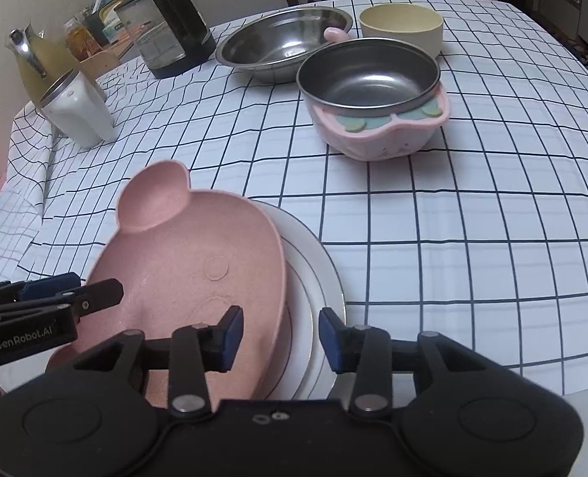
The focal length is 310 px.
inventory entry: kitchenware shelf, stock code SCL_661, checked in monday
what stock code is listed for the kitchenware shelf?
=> the stock code listed is SCL_661.
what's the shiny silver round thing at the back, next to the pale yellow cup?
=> a metal bowl
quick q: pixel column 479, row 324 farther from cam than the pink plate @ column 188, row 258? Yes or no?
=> No.
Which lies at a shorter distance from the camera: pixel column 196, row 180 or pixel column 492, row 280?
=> That's pixel column 492, row 280.
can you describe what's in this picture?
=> a black gripper is reaching over a pink eared plate stacked on white dishware, with bowls and cups further back on a white tablecloth with a dark grid pattern.
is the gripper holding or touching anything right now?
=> it looks like its jaws are around the edges of the stacked plates, but it's hard to tell if they're actually touching.
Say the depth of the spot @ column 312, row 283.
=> The spot @ column 312, row 283 sits about 195 mm away.
